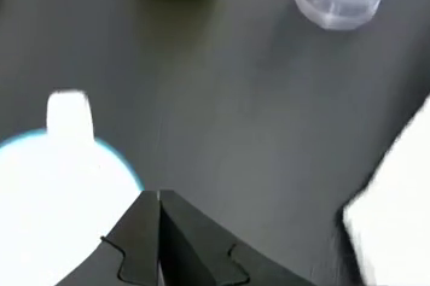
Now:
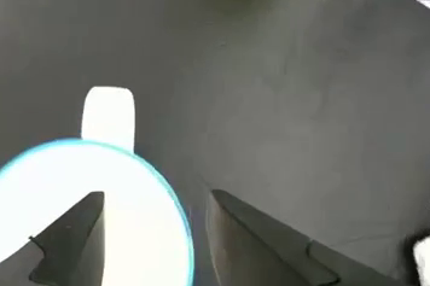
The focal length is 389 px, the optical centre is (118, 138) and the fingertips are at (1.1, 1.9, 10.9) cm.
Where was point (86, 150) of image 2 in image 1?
[51, 143]
